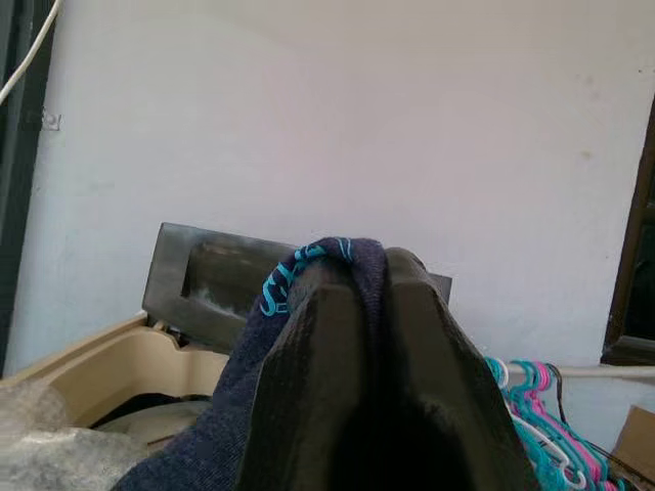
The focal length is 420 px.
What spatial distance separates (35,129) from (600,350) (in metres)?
1.14

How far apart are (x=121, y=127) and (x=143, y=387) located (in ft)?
1.66

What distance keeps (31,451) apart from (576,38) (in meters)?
1.01

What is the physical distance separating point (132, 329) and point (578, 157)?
820 mm

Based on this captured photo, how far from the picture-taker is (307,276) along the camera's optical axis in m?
0.09

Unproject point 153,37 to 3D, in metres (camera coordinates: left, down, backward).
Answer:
(0.346, -0.404, -0.821)

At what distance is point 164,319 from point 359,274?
23.73 inches

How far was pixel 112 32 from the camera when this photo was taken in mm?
823

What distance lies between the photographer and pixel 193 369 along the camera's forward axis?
2.003 ft

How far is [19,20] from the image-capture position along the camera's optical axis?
32.44 inches

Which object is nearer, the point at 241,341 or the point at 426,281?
the point at 426,281

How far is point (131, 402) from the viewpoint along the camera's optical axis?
1.990 ft

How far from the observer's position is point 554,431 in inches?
21.21

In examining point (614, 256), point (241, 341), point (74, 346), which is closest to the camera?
point (241, 341)

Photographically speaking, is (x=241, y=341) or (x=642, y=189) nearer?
(x=241, y=341)

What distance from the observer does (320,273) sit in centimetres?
8.5

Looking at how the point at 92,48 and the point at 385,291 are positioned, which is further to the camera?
the point at 92,48

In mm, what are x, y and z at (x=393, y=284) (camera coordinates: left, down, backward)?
(-12, 8, -76)

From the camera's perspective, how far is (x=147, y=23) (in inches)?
32.32

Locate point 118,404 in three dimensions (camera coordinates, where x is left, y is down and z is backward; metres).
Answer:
(0.295, 0.231, -0.583)

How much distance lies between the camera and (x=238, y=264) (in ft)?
2.05

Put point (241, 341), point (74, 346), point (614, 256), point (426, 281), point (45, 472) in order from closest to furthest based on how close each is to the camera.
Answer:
point (426, 281) → point (241, 341) → point (45, 472) → point (74, 346) → point (614, 256)

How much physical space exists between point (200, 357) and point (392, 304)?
0.60 meters
